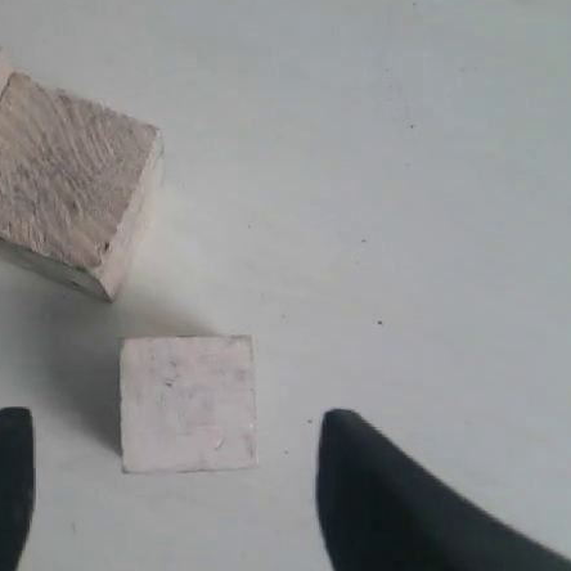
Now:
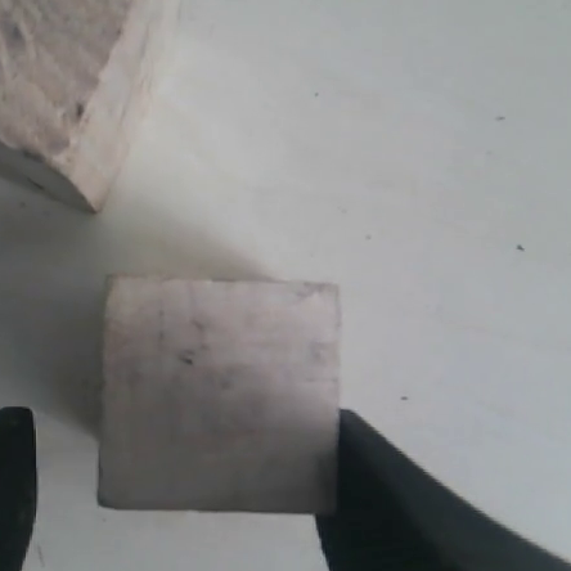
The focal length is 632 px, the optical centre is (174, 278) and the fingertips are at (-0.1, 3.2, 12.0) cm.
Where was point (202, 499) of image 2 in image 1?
[183, 464]
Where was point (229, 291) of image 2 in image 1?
[189, 343]
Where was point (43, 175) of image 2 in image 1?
[84, 280]
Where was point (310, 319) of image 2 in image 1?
[235, 356]
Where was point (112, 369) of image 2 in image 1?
[126, 392]
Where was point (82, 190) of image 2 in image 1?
[106, 289]
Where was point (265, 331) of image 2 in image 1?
[211, 364]
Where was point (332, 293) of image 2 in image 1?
[247, 341]
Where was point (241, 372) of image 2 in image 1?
[199, 389]
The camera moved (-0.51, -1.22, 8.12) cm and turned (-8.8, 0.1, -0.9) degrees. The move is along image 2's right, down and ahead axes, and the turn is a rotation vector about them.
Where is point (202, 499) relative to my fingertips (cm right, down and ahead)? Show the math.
In image 1: (183, 464)
Lens distortion: small
Corrected for the turn = (183, 464) rotated by (8.8, -0.1, 0.9) degrees = (180, 362)
Disparity in y = 362 - 499 = -137 px
Pixels from centre = 362 - 278 = 84 px
Depth = (focal length * move down - pixels from centre * move ahead) / disparity = (632 * (-1.22) - 84 * 8.12) / (-137) = (-771.04 - 682.08) / (-137) = -1453.12 / (-137) = 10.6 cm
Right of the camera = (x - centre x) * depth / focal length = (202 - 174) * 10.6 / 632 = 0.5 cm
Down from the camera = (y - centre y) * depth / focal length = (499 - 278) * 10.6 / 632 = 3.7 cm
Offset = (right, down, depth) - fingertips = (0.5, 3.7, 10.6) - (-0.1, 3.2, 12.0) = (0.6, 0.5, -1.4) cm
Is that point where the fingertips would close? yes
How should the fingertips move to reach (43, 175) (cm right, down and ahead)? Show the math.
In image 1: (84, 280)
Lens distortion: small
Corrected for the turn = (84, 280) rotated by (8.8, -0.1, 0.9) degrees = (83, 181)
Disparity in x = 83 - 43 = 40 px
Pixels from centre = 83 - 174 = -91 px
Depth = (focal length * move right - pixels from centre * move ahead) / disparity = (632 * (-0.51) - (-91) * 8.12) / 40 = (-322.32 - (-738.92)) / 40 = 416.6 / 40 = 10.4 cm
Right of the camera = (x - centre x) * depth / focal length = (43 - 174) * 10.4 / 632 = -2.2 cm
Down from the camera = (y - centre y) * depth / focal length = (175 - 278) * 10.4 / 632 = -1.7 cm
Offset = (right, down, depth) - fingertips = (-2.2, -1.7, 10.4) - (-0.1, 3.2, 12.0) = (-2.1, -4.9, -1.6) cm
Is that point where the fingertips would close? no
